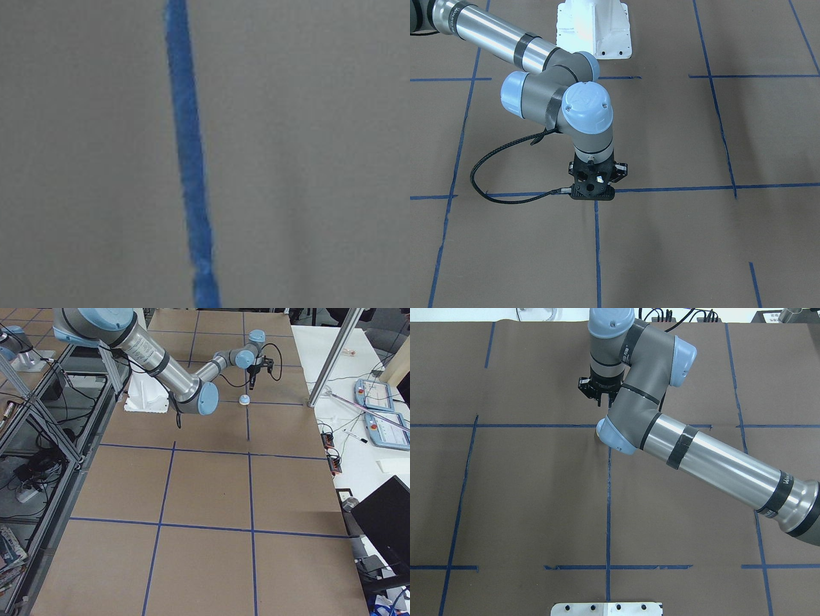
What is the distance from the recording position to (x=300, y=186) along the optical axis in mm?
259

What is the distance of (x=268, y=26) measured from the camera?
0.262 meters

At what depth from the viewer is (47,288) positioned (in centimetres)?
25.4

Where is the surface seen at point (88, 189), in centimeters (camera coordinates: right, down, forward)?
(-4.7, 1.5, 25.7)

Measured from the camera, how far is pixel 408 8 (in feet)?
0.865

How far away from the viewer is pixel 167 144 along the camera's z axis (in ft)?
0.847

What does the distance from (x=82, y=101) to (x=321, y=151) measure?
98mm

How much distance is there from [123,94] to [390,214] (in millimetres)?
116

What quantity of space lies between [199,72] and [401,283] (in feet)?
0.375

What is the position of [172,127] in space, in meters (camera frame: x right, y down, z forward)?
(-0.014, -0.011, 0.259)

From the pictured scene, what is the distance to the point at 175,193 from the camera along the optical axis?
0.257 m

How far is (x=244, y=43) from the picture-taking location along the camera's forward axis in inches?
10.29

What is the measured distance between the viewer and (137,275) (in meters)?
0.255

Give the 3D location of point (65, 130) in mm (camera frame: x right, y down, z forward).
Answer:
(-57, -10, 258)

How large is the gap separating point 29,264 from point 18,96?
7.0 cm

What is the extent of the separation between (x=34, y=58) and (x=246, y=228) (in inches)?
4.36

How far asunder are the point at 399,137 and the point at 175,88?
0.090m

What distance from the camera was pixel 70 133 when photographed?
258 mm
